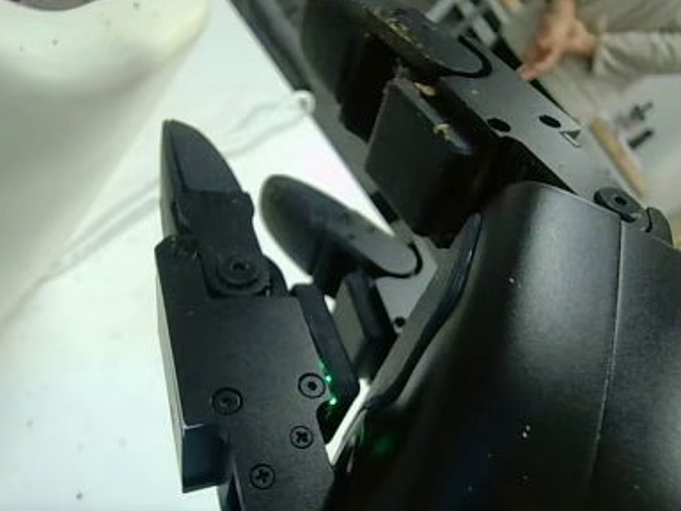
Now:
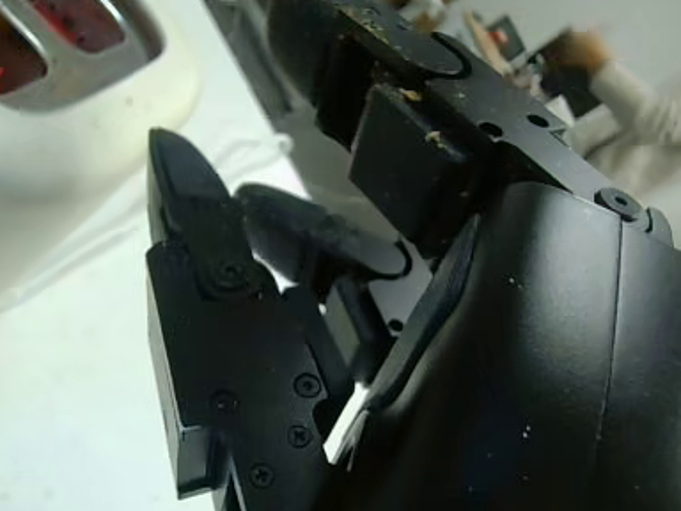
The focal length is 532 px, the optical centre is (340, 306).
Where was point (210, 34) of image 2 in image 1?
[219, 4]
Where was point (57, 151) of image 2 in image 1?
[71, 47]
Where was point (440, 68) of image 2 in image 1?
on the gripper
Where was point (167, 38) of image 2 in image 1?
out of view
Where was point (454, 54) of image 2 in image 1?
on the gripper
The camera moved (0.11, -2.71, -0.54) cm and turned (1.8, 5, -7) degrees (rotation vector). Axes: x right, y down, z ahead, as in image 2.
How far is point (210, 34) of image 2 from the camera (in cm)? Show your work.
Same point in image 1: (219, 4)
Lens distortion: small
Without the rotation = (219, 4) rotated by (-1.8, -5, 7) degrees = (209, 4)
Shift in y = 4 - 34 = -30 px
Pixels from centre = 4 - 306 = -302 px
Depth = (focal length * move down - pixels from centre * move ahead) / shift = (532 * (-2.71) - (-302) * (-0.54)) / (-30) = (-1441.72 - 163.08) / (-30) = -1604.8 / (-30) = 53.5 cm
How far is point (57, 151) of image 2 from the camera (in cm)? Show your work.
Same point in image 1: (71, 47)
Lens distortion: small
Without the rotation = (71, 47) rotated by (-1.8, -5, 7) degrees = (49, 21)
Shift in y = 21 - 151 = -130 px
Pixels from centre = 21 - 306 = -285 px
Depth = (focal length * move down - pixels from centre * move ahead) / shift = (532 * (-2.71) - (-285) * (-0.54)) / (-130) = (-1441.72 - 153.9) / (-130) = -1595.62 / (-130) = 12.3 cm
